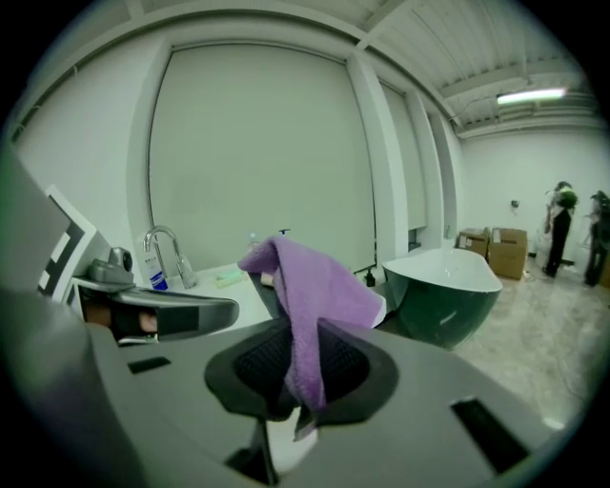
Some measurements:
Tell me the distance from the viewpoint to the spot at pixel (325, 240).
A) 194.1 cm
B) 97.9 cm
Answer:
B
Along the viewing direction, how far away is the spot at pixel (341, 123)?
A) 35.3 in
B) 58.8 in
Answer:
A
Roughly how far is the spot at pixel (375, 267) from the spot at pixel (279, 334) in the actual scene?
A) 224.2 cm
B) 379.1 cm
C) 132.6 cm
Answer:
C
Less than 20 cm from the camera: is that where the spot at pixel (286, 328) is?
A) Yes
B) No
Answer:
A
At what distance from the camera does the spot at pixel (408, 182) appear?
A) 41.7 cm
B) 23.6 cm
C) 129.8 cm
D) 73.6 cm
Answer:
C
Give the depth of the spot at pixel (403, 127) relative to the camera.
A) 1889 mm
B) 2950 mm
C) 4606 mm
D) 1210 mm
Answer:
D
